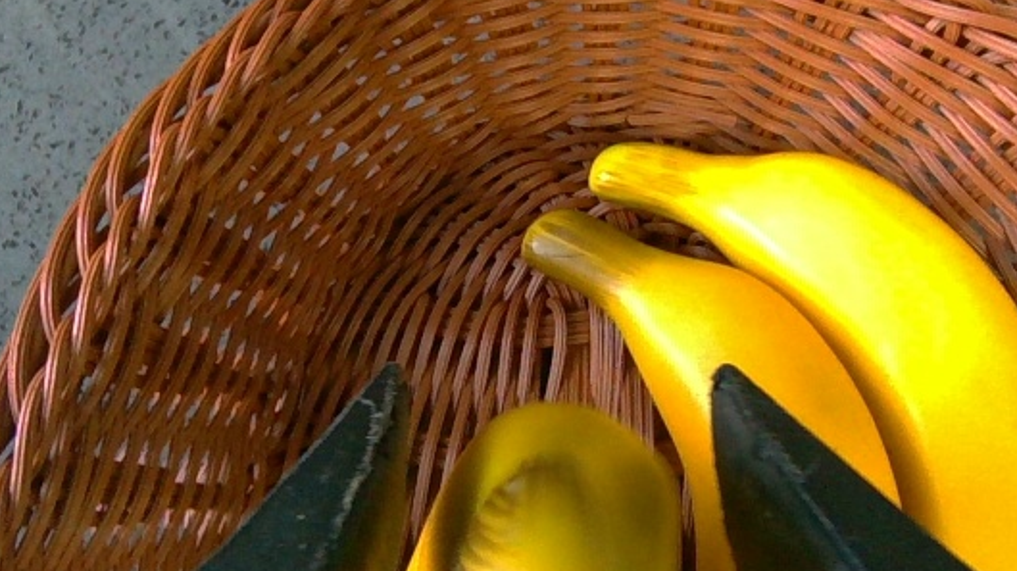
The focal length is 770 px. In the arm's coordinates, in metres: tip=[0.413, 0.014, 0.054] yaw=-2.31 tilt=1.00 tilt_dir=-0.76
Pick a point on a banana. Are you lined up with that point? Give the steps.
Banana: at (545, 543)
Spot straight below the gripper: (550, 405)
Gap right in the picture: about -0.002 m
Gap up in the picture: about -0.019 m
Picture right, in the arm's axes = (cos(yaw), sin(yaw)) = (cos(-2.31), sin(-2.31)) = (-0.674, -0.739)
Picture up, in the arm's axes = (-sin(yaw), cos(yaw)) = (0.739, -0.674)
Move = gap right * picture right + gap up * picture up = -0.002 * (-0.674, -0.739) + (-0.019) * (0.739, -0.674) = (-0.013, 0.014) m
New position = tip + move = (0.413, 0.014) + (-0.013, 0.014) = (0.400, 0.028) m
Length of the move = sqrt((-0.013)^2 + 0.014^2) = 0.019 m
Lined up (within 0.02 m)? 0.019 < 0.02, so yes
